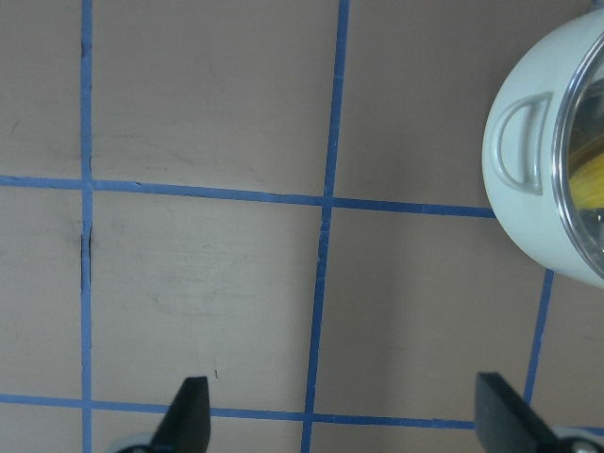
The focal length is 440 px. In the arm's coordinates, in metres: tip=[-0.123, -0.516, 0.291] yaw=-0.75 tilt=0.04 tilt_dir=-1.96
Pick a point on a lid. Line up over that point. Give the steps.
Lid: at (578, 221)
Where the gripper would land: (312, 242)
Error right in the picture ~ 0.185 m
Error up in the picture ~ 0.037 m
Picture right, in the arm's axes = (cos(yaw), sin(yaw)) = (cos(-0.75), sin(-0.75)) = (0.732, -0.682)
Picture up, in the arm's axes = (-sin(yaw), cos(yaw)) = (0.682, 0.732)
Move = error right * picture right + error up * picture up = 0.185 * (0.732, -0.682) + 0.037 * (0.682, 0.732) = (0.161, -0.099) m
Goal = tip + move = (-0.123, -0.516) + (0.161, -0.099) = (0.038, -0.615) m
Distance to move = sqrt(0.161**2 + (-0.099)**2) = 0.189 m
Lined up to begin with (within 0.02 m)? 0.189 >= 0.02, so no
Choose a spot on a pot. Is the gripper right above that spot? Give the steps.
Pot: at (544, 132)
Where the gripper would land: (312, 242)
Error right in the picture ~ 0.161 m
Error up in the picture ~ 0.100 m
Picture right, in the arm's axes = (cos(yaw), sin(yaw)) = (cos(-0.75), sin(-0.75)) = (0.732, -0.682)
Picture up, in the arm's axes = (-sin(yaw), cos(yaw)) = (0.682, 0.732)
Move = error right * picture right + error up * picture up = 0.161 * (0.732, -0.682) + 0.100 * (0.682, 0.732) = (0.186, -0.037) m
Goal = tip + move = (-0.123, -0.516) + (0.186, -0.037) = (0.063, -0.553) m
Distance to move = sqrt(0.186**2 + (-0.037)**2) = 0.190 m
Lined up (within 0.02 m)? 0.190 >= 0.02, so no
